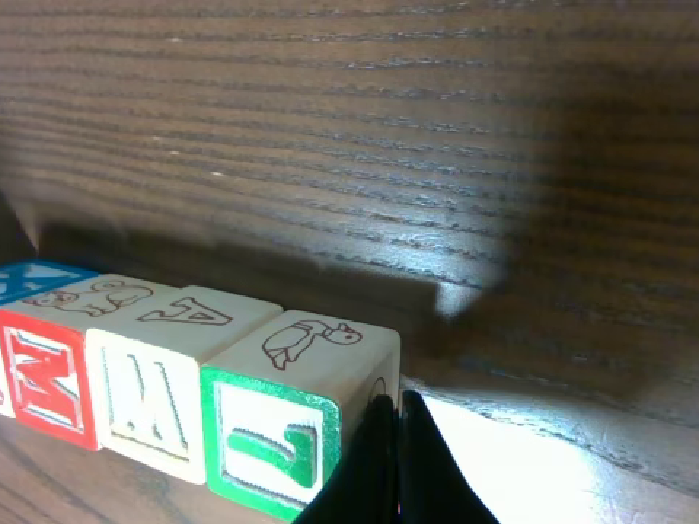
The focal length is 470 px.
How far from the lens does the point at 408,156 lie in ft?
0.31

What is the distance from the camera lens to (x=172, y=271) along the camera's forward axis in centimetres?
12.9

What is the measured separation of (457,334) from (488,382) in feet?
0.04

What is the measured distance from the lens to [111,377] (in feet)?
0.33

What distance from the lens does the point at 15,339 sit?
11.1 centimetres

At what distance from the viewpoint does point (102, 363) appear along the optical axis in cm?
10.0

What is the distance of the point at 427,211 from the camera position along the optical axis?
94 millimetres

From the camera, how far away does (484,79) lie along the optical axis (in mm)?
84

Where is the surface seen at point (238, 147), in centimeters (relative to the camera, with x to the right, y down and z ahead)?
(-2.5, -2.6, 11.1)

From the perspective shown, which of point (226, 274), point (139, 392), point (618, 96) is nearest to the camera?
point (618, 96)

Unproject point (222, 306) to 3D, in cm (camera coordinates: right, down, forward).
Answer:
(-3.0, 1.0, 11.3)

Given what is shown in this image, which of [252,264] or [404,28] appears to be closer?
[404,28]

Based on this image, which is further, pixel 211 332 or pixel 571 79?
pixel 211 332

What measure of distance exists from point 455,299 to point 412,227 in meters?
0.02

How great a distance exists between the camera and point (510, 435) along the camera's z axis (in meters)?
0.10

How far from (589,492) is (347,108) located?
0.09m

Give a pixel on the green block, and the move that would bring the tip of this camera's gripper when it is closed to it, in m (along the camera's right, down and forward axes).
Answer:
[273,440], offset (-0.020, -0.003, -0.009)

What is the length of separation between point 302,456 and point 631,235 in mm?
70
